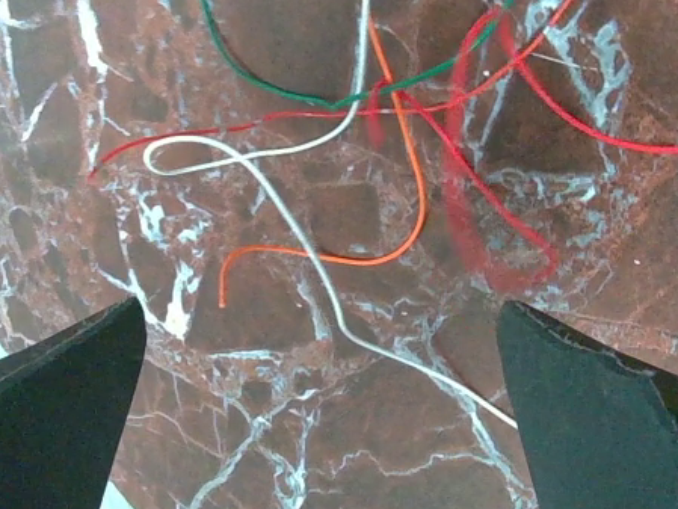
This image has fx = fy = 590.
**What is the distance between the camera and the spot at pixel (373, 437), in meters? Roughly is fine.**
Estimated at 0.27 m.

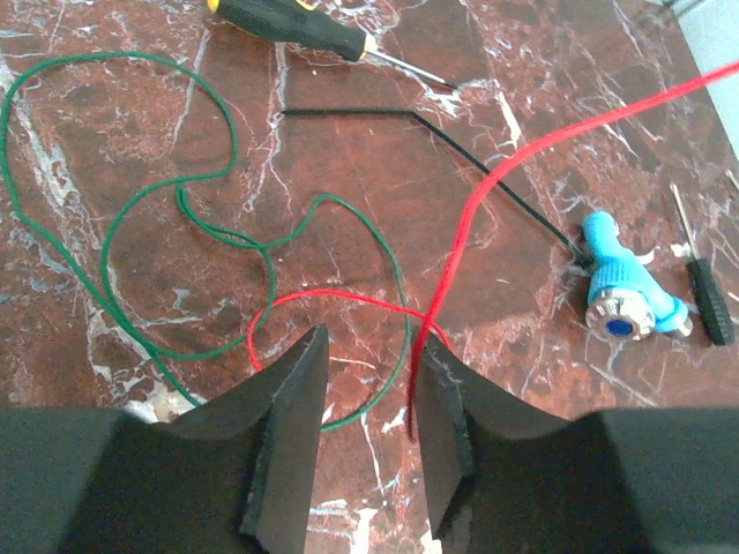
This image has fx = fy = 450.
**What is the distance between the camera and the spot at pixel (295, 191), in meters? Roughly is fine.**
Estimated at 0.22 m.

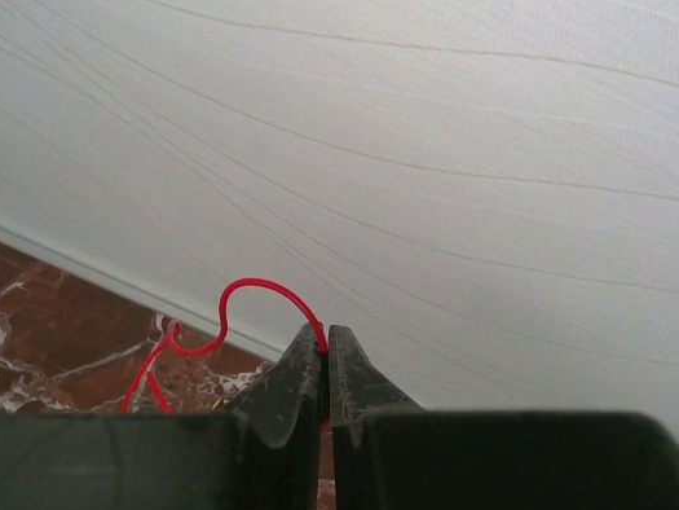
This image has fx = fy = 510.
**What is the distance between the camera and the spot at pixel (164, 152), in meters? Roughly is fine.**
Estimated at 0.56 m.

